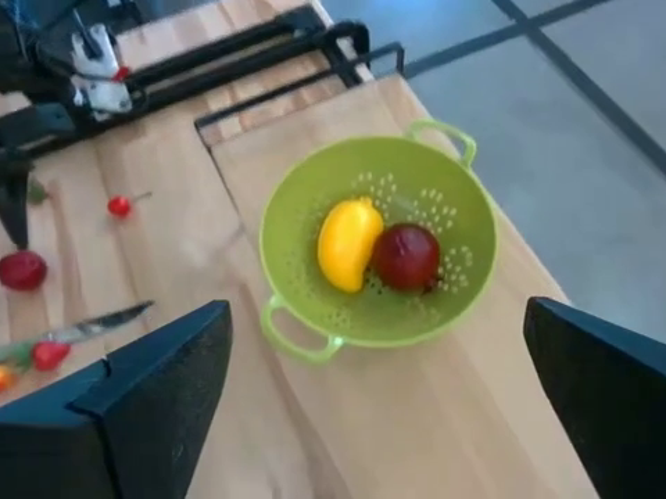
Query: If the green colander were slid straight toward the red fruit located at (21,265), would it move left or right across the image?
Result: Left.
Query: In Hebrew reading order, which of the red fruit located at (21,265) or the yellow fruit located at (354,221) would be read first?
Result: The yellow fruit.
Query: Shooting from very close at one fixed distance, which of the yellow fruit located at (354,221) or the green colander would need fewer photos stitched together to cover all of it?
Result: The yellow fruit.
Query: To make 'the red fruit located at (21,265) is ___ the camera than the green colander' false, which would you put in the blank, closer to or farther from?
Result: Closer to.
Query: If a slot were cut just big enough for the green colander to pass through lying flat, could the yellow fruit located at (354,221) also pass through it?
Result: Yes.
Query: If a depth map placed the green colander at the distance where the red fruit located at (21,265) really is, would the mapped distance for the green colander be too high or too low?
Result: Too high.
